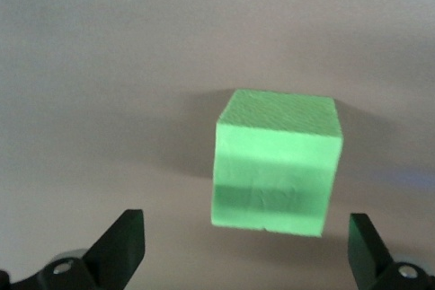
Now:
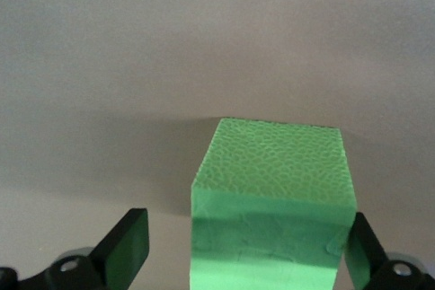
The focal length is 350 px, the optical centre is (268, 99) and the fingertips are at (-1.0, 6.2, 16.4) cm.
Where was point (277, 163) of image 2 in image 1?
[282, 114]
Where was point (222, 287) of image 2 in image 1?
[237, 215]
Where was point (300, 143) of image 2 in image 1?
[300, 104]
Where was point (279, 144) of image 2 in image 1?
[283, 104]
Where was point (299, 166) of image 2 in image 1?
[299, 116]
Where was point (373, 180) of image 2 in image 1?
[362, 143]
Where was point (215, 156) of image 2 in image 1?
[233, 109]
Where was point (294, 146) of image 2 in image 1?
[295, 106]
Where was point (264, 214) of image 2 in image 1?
[272, 146]
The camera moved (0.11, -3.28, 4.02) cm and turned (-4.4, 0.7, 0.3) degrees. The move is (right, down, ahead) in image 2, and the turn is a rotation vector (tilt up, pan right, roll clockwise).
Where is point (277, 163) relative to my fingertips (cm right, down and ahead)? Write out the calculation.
Match in image 1: (282, 114)
Lens distortion: small
Corrected for the turn = (282, 114) rotated by (4.4, -0.7, -0.3) degrees = (278, 87)
Disparity in y = 87 - 163 = -76 px
Pixels from centre = 87 - 99 = -12 px
Depth = (focal length × move down - pixels from centre × move ahead) / disparity = (350 × (-3.28) - (-12) × 4.02) / (-76) = (-1148 - (-48.24)) / (-76) = -1099.76 / (-76) = 14.5 cm
Right of the camera = (x - centre x) × depth / focal length = (277 - 268) × 14.5 / 350 = 0.4 cm
Down from the camera = (y - centre y) × depth / focal length = (163 - 99) × 14.5 / 350 = 2.7 cm
Offset = (right, down, depth) - fingertips = (0.4, 2.7, 14.5) - (-1.0, 6.2, 16.4) = (1.4, -3.5, -1.9) cm
Between the fingers? no
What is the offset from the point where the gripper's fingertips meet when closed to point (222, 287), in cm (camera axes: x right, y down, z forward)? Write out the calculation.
Match in image 1: (237, 215)
Lens distortion: small
Corrected for the turn = (237, 215) rotated by (4.4, -0.7, -0.3) degrees = (234, 186)
Disparity in y = 186 - 287 = -101 px
Pixels from centre = 186 - 99 = 87 px
Depth = (focal length × move down - pixels from centre × move ahead) / disparity = (350 × (-3.28) - 87 × 4.02) / (-101) = (-1148 - 349.74) / (-101) = -1497.74 / (-101) = 14.8 cm
Right of the camera = (x - centre x) × depth / focal length = (222 - 268) × 14.8 / 350 = -1.9 cm
Down from the camera = (y - centre y) × depth / focal length = (287 - 99) × 14.8 / 350 = 7.9 cm
Offset = (right, down, depth) - fingertips = (-1.9, 7.9, 14.8) - (-1.0, 6.2, 16.4) = (-0.9, 1.7, -1.6) cm
Between the fingers? maybe
